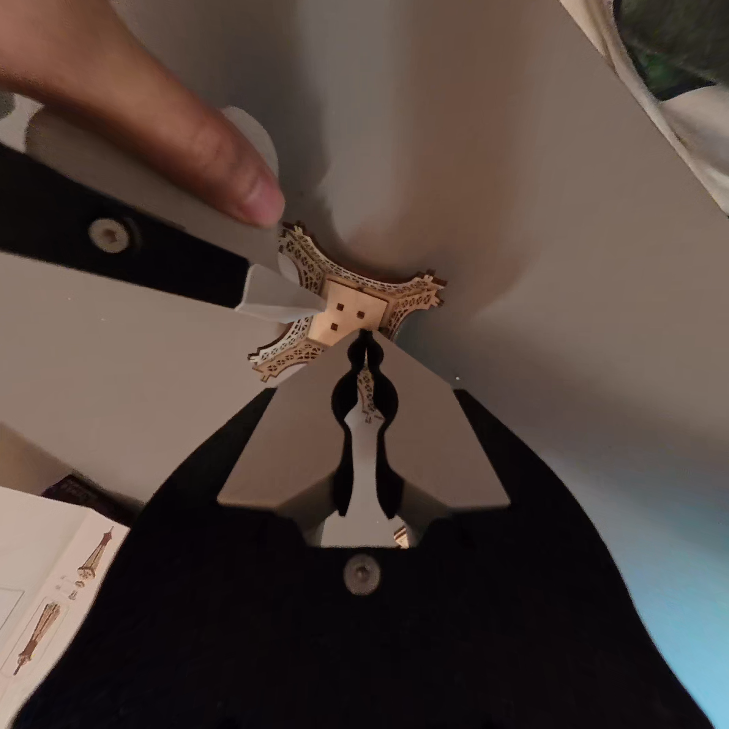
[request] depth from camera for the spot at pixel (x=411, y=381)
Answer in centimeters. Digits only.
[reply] 10.0
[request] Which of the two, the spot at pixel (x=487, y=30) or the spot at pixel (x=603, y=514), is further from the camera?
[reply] spot at pixel (x=603, y=514)
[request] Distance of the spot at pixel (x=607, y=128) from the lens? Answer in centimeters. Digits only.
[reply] 12.0
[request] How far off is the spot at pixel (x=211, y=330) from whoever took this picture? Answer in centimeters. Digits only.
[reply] 17.6
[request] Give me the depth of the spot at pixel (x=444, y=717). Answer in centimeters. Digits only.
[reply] 3.7
